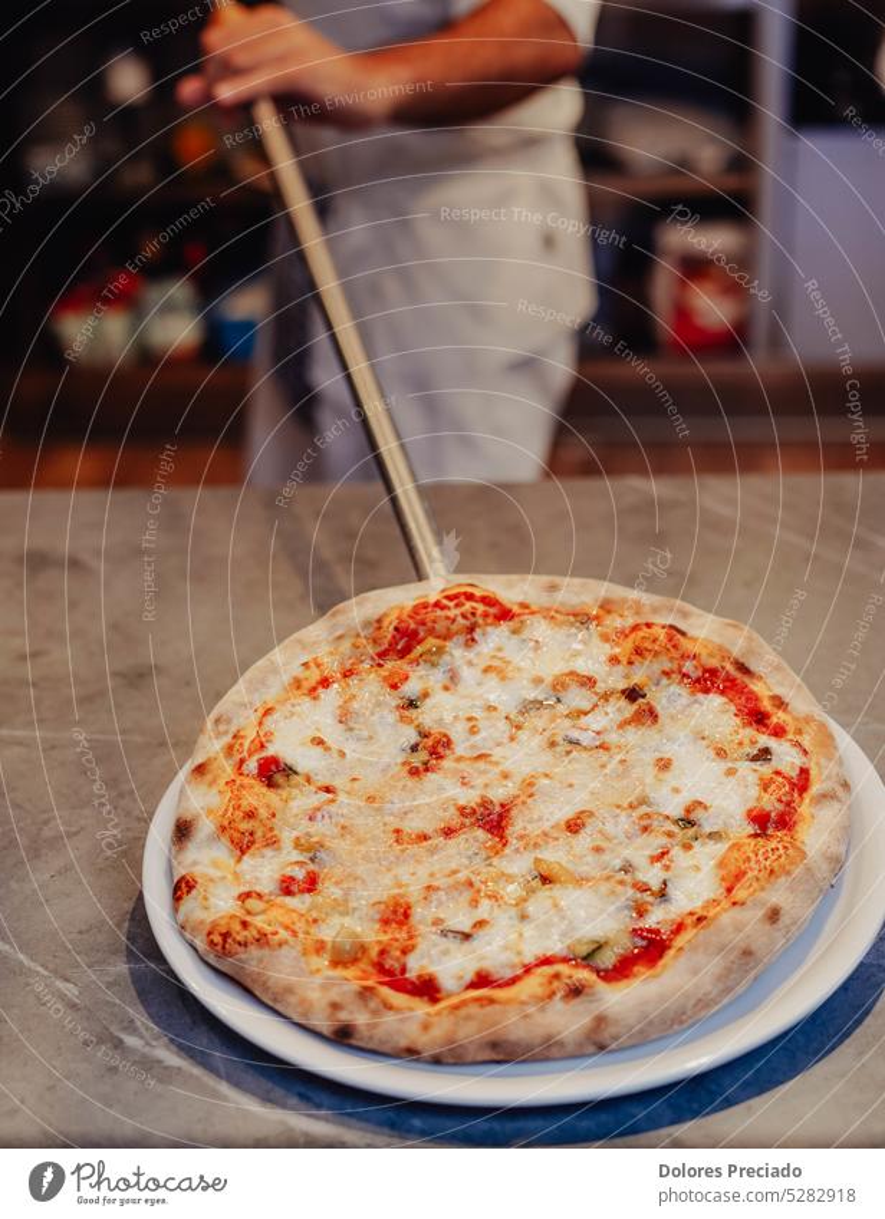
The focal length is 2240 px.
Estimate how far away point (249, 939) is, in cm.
97.1
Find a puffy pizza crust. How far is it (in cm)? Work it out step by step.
Location: (552, 988)
Edges: (184, 908), (839, 856)
Size in the image = √((839 - 184)² + (908 - 856)²) = 657 px
Physical size ≈ 28.0 cm
Depth = focal length · physical size / size in the image = 2240 · 28.0 / 657 = 95.5 cm
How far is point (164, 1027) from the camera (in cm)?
100.4
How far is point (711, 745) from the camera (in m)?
1.086
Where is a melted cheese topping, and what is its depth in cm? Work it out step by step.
Location: (496, 806)
Edges: (186, 862), (802, 750)
Size in the image = √((802 - 186)² + (862 - 750)²) = 626 px
Physical size ≈ 29.3 cm
Depth = focal length · physical size / size in the image = 2240 · 29.3 / 626 = 104.8 cm
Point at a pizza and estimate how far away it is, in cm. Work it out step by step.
Location: (506, 817)
Edges: (173, 852), (845, 788)
Size in the image = √((845 - 173)² + (852 - 788)²) = 675 px
Physical size ≈ 31.3 cm
Depth = focal length · physical size / size in the image = 2240 · 31.3 / 675 = 103.9 cm
